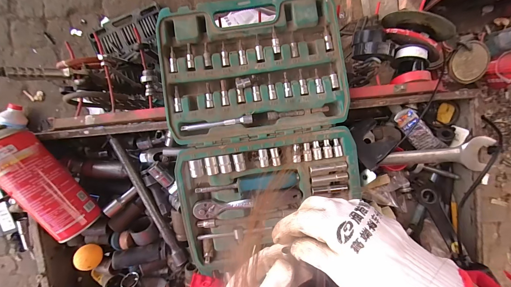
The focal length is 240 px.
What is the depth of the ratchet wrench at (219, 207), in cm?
33.8
